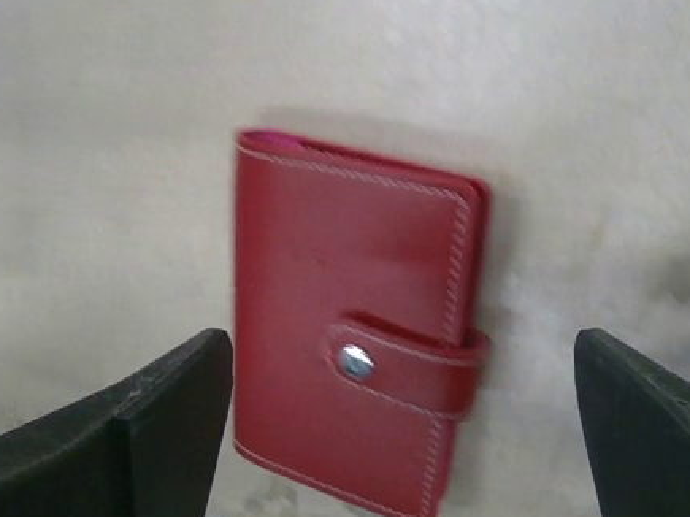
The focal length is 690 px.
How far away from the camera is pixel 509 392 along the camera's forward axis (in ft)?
0.614

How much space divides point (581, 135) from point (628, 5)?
0.097 feet

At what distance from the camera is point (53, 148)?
0.856ft

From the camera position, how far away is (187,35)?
212 mm

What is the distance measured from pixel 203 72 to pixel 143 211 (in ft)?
0.189

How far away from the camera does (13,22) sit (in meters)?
0.251

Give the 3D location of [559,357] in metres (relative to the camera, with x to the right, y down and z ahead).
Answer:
(0.056, 0.026, 0.176)

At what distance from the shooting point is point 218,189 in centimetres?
22.3

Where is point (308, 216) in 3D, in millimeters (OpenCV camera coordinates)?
(-9, -11, 184)

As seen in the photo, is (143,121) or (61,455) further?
(143,121)

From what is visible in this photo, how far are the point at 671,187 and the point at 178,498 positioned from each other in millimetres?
120

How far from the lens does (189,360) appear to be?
0.124 metres

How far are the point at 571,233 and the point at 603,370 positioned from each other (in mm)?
50

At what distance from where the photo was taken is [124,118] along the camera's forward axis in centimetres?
23.6

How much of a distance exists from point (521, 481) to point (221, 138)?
0.446ft

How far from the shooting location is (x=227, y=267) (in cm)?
23.1

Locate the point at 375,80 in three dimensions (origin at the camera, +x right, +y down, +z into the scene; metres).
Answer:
(0.008, -0.047, 0.182)

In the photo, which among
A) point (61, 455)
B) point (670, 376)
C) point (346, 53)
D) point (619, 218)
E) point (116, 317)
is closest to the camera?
point (61, 455)

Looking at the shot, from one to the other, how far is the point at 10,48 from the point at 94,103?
4.4 cm

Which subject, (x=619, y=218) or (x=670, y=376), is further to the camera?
(x=619, y=218)

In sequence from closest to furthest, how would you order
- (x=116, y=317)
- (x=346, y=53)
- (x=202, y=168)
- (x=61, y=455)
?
(x=61, y=455), (x=346, y=53), (x=202, y=168), (x=116, y=317)

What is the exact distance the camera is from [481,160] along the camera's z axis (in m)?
0.172
